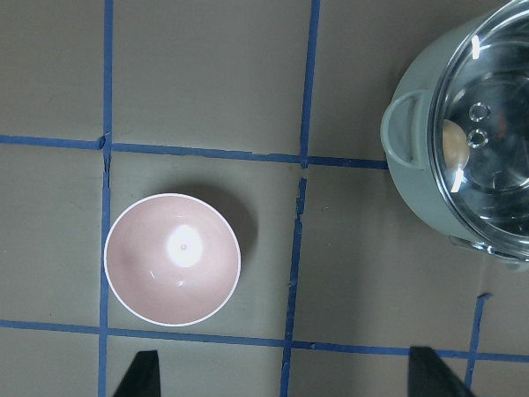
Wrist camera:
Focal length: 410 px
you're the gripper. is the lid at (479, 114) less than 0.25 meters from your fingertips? no
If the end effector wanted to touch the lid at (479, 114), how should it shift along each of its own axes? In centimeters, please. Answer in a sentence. Shift 23.5 centimeters to the right, 13.2 centimeters up and 30.1 centimeters forward.
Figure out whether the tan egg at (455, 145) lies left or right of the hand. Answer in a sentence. Compared with the jaws, the tan egg at (455, 145) is off to the right.
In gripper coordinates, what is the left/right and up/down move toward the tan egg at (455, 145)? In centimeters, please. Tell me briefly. Shift 19.4 centimeters to the right and 9.7 centimeters up.
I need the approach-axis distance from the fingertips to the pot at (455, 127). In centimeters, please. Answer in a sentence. Along where the gripper points, the separation between its tips and the pot at (455, 127) is 27.2 centimeters.
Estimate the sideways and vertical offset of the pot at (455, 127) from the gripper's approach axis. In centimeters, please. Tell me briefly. Move 19.5 centimeters to the right and 11.5 centimeters up.
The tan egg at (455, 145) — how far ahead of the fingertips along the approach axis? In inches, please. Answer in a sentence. The approach-axis offset between the TCP and the tan egg at (455, 145) is 10.6 inches.
